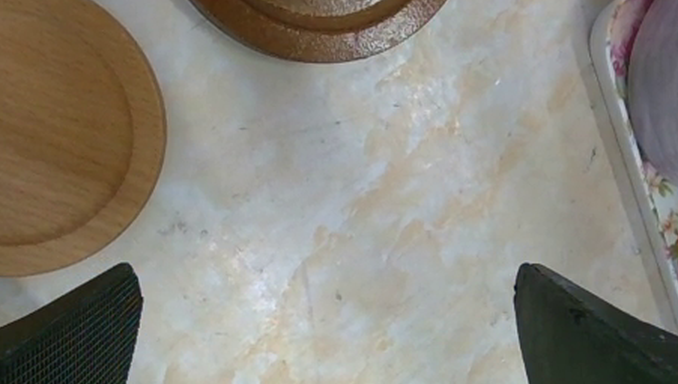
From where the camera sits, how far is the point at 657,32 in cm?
25.2

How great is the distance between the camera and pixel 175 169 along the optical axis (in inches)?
8.43

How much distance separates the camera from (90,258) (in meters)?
0.21

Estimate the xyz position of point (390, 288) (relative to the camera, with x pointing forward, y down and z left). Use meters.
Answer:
(0.251, 0.037, -0.019)

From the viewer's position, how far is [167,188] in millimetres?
215

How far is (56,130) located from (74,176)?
0.01m

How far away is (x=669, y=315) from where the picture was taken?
0.30 m

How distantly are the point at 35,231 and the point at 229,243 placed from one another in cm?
6.2

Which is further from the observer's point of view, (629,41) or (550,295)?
(629,41)

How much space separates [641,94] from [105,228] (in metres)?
0.21

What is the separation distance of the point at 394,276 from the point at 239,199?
69mm

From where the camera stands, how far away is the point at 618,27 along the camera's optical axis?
25.9 cm

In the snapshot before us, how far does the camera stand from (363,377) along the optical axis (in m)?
0.26

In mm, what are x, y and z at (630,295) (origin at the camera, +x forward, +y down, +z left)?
(295, 47, -132)

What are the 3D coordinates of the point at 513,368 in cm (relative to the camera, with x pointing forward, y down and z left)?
(28.1, 7.6, -7.5)

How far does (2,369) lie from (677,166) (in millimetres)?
253

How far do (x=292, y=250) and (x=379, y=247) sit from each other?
34 mm

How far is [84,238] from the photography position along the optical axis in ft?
0.67

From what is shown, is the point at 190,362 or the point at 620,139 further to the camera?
the point at 620,139

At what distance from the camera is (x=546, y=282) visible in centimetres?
13.2

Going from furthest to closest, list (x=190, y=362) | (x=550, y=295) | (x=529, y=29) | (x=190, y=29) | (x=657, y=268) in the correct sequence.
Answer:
(x=657, y=268)
(x=529, y=29)
(x=190, y=362)
(x=190, y=29)
(x=550, y=295)

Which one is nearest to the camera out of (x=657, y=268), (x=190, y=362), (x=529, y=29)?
(x=190, y=362)

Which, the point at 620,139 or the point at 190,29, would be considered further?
the point at 620,139
